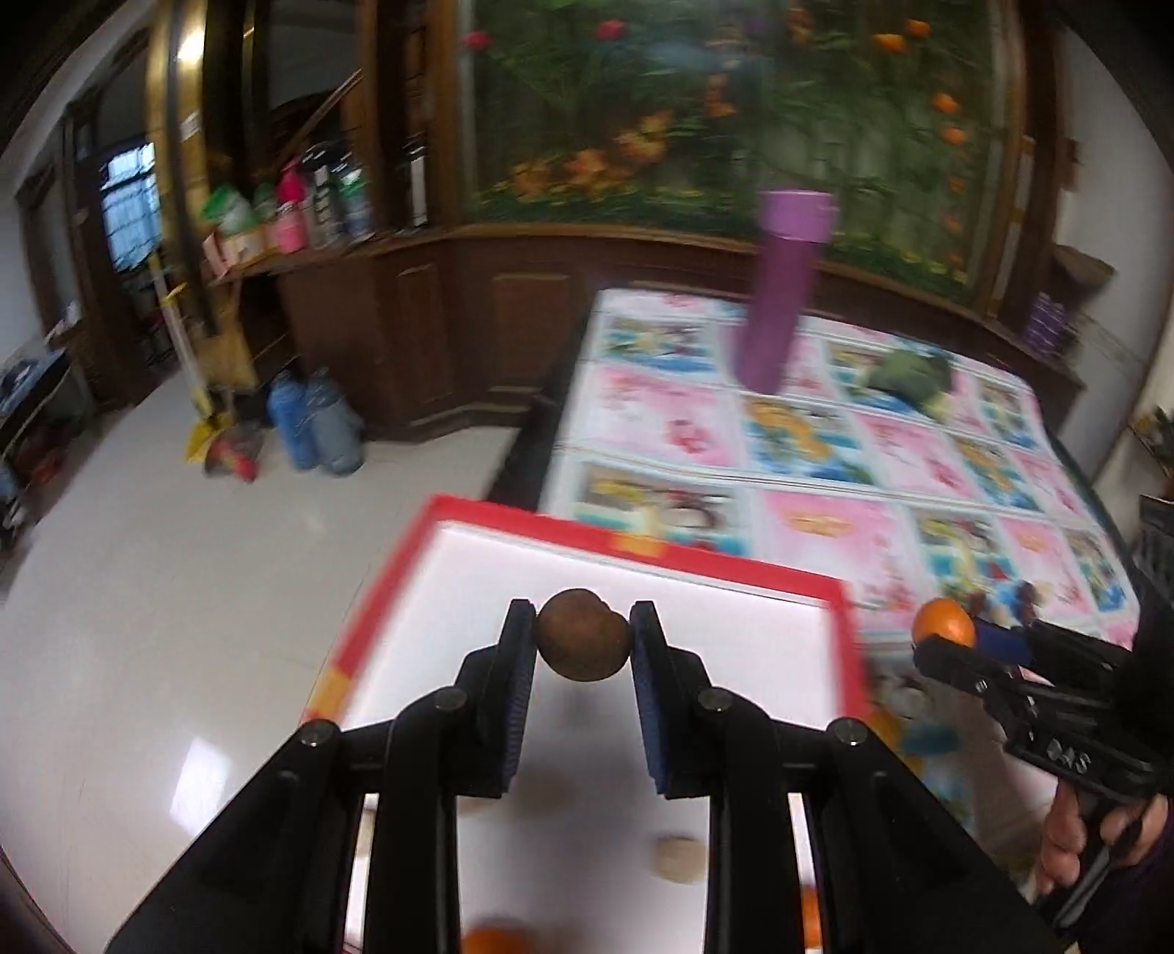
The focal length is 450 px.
In a left-right mirrored copy of the photo, which side of the small brown round fruit at (585, 635) is the orange at (943, 623) on, right or left?

Left.

Suppose the small brown round fruit at (585, 635) is pushed on its right side, camera view. Does it slide toward the orange at (943, 623)?

No.

